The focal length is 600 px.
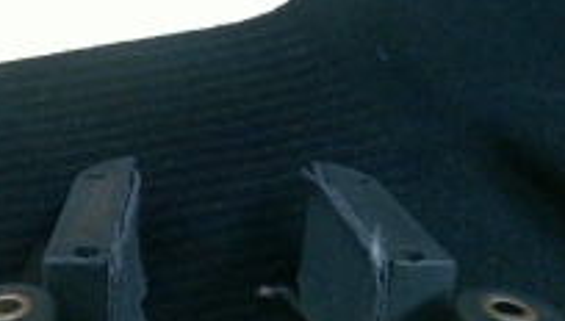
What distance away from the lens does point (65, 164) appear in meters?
0.098

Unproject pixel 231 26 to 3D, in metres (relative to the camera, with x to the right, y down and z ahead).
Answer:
(-0.012, -0.030, 0.138)

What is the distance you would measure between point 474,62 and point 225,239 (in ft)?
0.260

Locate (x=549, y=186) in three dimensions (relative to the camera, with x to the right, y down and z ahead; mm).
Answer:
(45, 5, 115)

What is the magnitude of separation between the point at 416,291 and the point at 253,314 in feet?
0.112

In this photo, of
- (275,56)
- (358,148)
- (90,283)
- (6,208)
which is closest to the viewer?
(90,283)

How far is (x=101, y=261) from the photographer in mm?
68

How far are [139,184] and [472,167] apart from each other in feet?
0.197

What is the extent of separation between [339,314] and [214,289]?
0.071ft

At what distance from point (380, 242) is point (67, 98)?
0.075m

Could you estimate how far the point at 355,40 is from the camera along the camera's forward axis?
0.467ft

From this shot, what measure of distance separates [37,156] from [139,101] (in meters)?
0.030

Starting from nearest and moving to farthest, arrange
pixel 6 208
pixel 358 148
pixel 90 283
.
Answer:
pixel 90 283, pixel 6 208, pixel 358 148

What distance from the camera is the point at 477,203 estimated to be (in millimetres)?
111

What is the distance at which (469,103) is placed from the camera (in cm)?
13.4

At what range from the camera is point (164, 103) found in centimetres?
12.3

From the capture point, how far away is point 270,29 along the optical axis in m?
0.140

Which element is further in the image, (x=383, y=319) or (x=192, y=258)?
(x=192, y=258)

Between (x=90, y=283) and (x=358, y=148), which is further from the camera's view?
(x=358, y=148)

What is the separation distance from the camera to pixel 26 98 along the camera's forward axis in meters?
0.118

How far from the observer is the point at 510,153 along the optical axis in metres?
0.119

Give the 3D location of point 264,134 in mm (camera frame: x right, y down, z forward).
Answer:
(-4, -5, 111)

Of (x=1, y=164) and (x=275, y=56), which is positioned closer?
(x=1, y=164)
